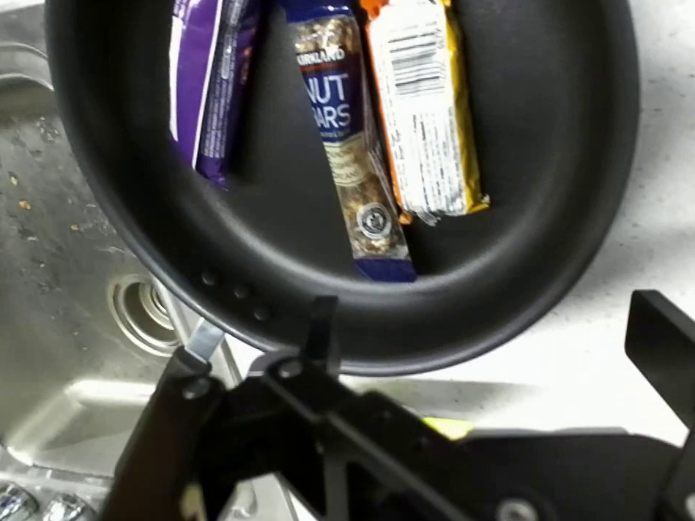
Input: Would pixel (272,260) be more than 70 cm from the camera in this shot? True or false?
Output: False.
Input: Tell me the distance between pixel (523,56) and pixel (226,178). (Unit: centimetres)
Output: 18.3
Input: Tell me the distance from the viewpoint to pixel (72,246). (Unit: centimetres)
Output: 63.4
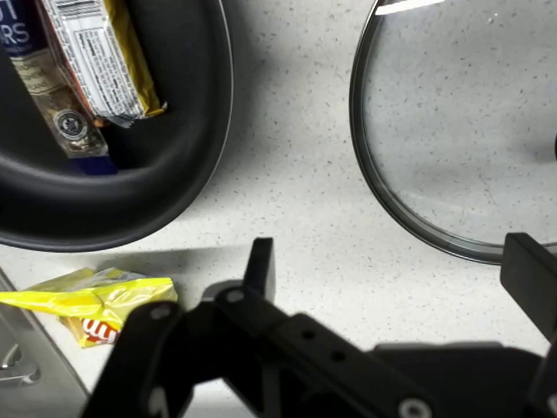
Input: Would pixel (464,238) be more than 10 cm from the camera in this shot? True or false?
Output: True.
Input: Tell me the distance between pixel (195,153) and pixel (285,307). (Unit: centimetres)
Output: 18.4
Input: Tell me the distance from the viewpoint to pixel (124,348). (Unit: centimetres)
Output: 9.8
